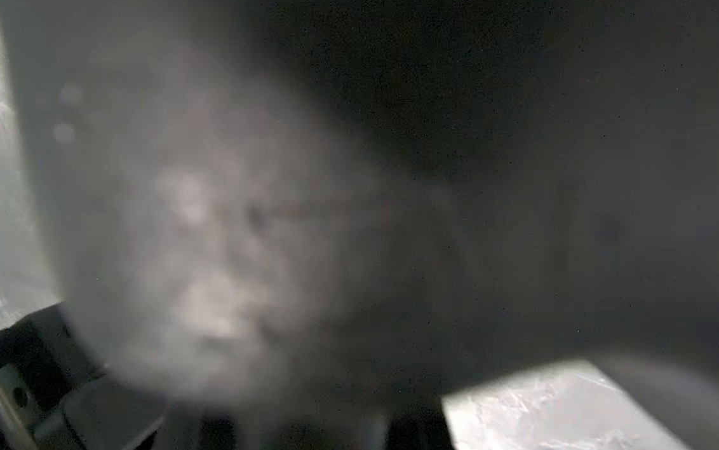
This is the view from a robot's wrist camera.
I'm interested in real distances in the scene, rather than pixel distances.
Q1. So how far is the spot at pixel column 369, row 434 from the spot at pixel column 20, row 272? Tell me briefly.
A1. 12.3 in

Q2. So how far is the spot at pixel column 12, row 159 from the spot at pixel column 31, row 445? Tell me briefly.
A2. 8.3 in

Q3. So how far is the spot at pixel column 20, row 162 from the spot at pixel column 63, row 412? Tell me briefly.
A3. 8.4 in

